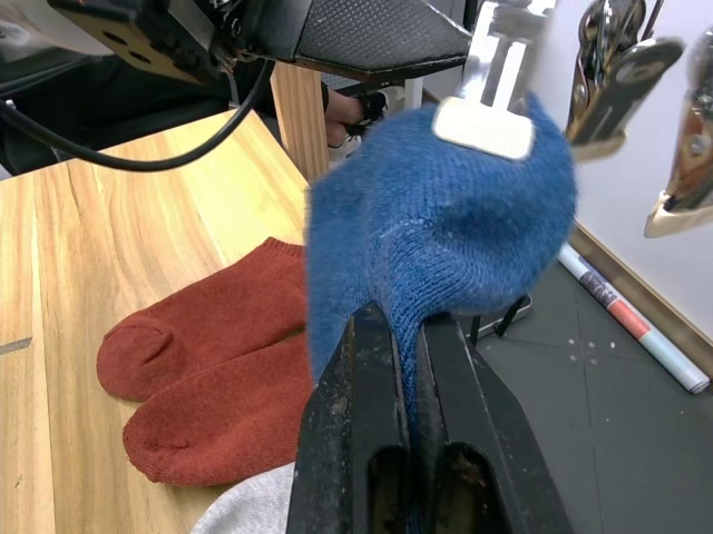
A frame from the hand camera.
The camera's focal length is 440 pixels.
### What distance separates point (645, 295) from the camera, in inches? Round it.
40 inches

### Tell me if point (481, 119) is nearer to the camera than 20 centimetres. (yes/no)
yes

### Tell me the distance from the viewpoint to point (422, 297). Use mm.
83 millimetres

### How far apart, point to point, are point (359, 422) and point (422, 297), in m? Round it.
0.03 metres

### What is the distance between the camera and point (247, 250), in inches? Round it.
14 inches

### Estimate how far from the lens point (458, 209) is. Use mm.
88 millimetres

